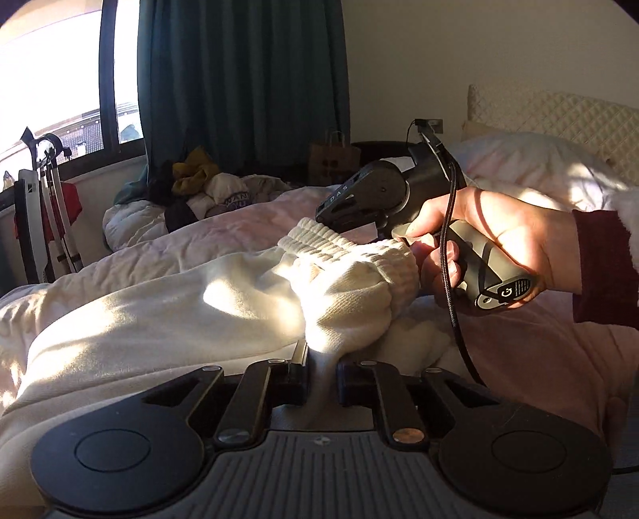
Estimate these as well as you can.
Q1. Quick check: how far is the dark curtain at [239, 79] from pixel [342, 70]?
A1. 79.8 centimetres.

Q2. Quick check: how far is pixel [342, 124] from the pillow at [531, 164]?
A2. 157.6 centimetres.

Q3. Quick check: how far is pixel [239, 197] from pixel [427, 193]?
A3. 96.8 centimetres.

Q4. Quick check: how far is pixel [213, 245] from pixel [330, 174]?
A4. 133.8 centimetres.

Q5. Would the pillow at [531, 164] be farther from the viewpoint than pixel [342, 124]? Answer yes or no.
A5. No.

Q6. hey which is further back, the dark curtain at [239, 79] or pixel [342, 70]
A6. Pixel [342, 70].

